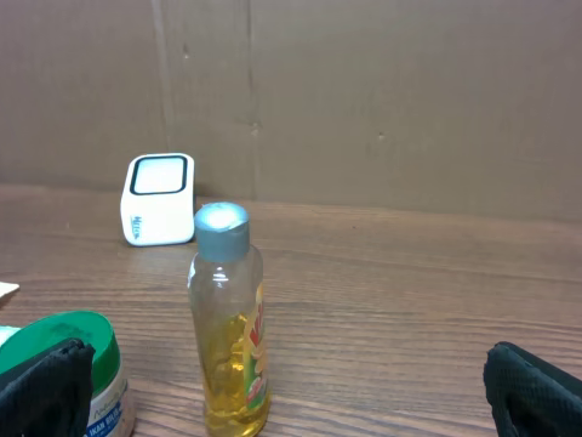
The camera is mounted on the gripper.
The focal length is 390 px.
jaw tips to the green-lidded jar at (85, 325) forward along the tool axis: 12.9 cm
jaw tips to the yellow bottle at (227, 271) forward along the tool axis: 12.0 cm
the green-lidded jar at (85, 325) left/right of gripper: Left
left or right from the jaws to the yellow bottle: Left
